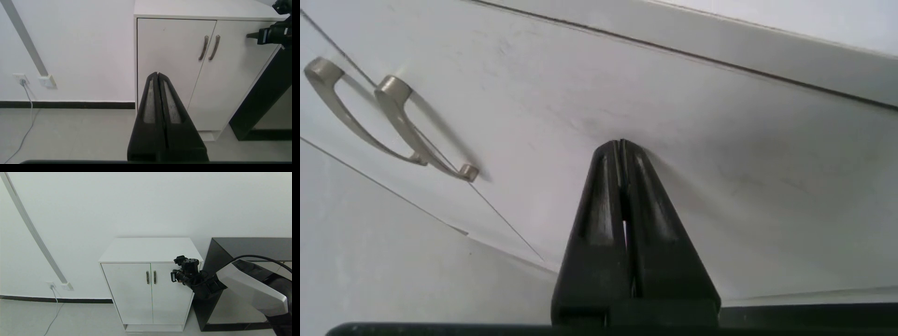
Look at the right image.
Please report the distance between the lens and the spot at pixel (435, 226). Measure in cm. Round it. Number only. 87
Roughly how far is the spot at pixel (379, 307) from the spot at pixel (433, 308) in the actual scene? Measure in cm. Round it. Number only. 13
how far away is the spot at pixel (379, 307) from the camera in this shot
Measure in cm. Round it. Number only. 79
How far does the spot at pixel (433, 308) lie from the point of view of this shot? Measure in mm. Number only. 808
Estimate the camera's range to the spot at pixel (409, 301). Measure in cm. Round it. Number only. 81
